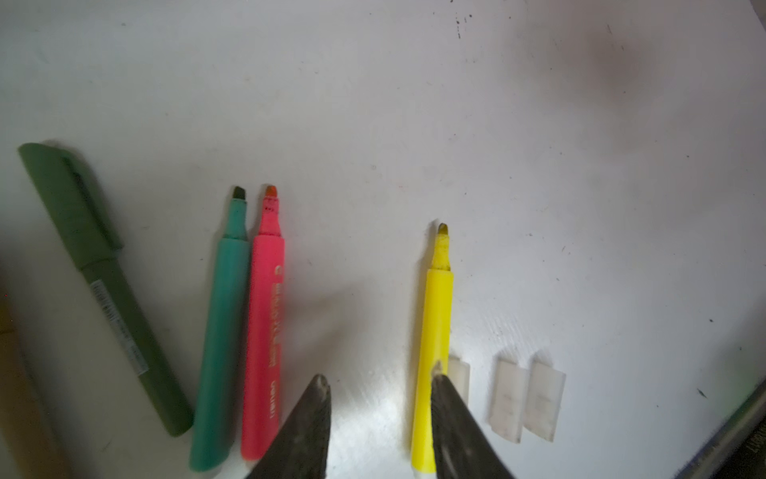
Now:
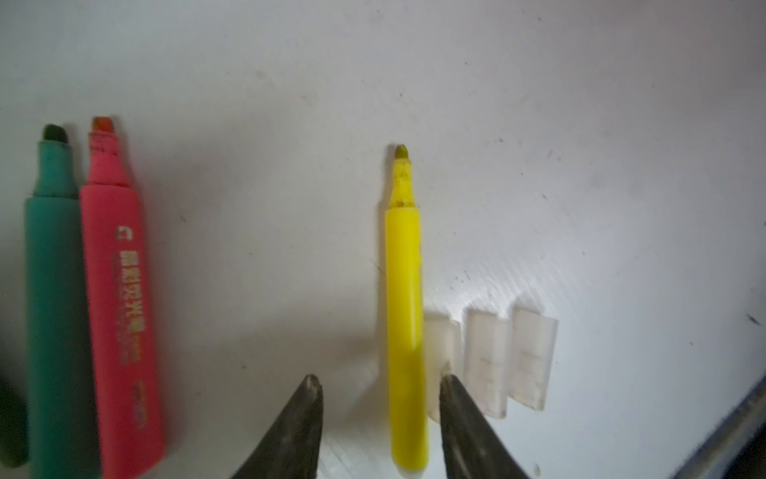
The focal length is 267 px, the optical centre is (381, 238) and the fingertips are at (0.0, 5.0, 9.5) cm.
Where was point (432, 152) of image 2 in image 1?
[478, 236]
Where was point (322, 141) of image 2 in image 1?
[408, 218]
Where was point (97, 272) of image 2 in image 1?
[259, 297]
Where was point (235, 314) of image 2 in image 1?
[337, 338]
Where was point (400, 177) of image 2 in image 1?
[440, 248]
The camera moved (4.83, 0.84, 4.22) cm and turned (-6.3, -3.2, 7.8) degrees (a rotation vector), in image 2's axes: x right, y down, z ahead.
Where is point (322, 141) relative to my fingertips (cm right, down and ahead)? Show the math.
Same point in image 1: (408, 218)
Lens distortion: small
Corrected for the turn = (408, 218) rotated by (6.3, 3.2, -7.8) degrees = (419, 183)
Parallax in x = 419 - 322 = 97 px
Pixels from centre = 419 - 381 = 38 px
Depth = (focal length * move right - pixels from centre * move ahead) / parallax = (267 * 4.83 - 38 * 4.22) / 97 = (1289.61 - 160.36) / 97 = 1129.25 / 97 = 11.6 cm
Right of the camera: about -2.6 cm
Down from the camera: about -3.9 cm
Offset = (right, down, depth) - fingertips = (-2.6, -3.9, 11.6) - (0.0, 5.0, 9.5) = (-2.6, -8.9, 2.1) cm
Between the fingers? no
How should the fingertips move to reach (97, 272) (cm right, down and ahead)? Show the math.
Same point in image 1: (259, 297)
Lens distortion: small
Corrected for the turn = (259, 297) rotated by (6.3, 3.2, -7.8) degrees = (286, 280)
Parallax in x = 286 - 97 = 189 px
Pixels from centre = 286 - 381 = -95 px
Depth = (focal length * move right - pixels from centre * move ahead) / parallax = (267 * 4.83 - (-95) * 4.22) / 189 = (1289.61 - (-400.9)) / 189 = 1690.51 / 189 = 8.9 cm
Right of the camera = (x - centre x) * depth / focal length = (97 - 381) * 8.9 / 267 = -9.5 cm
Down from the camera = (y - centre y) * depth / focal length = (272 - 238) * 8.9 / 267 = 1.1 cm
Offset = (right, down, depth) - fingertips = (-9.5, 1.1, 8.9) - (0.0, 5.0, 9.5) = (-9.5, -3.9, -0.6) cm
Between the fingers? no
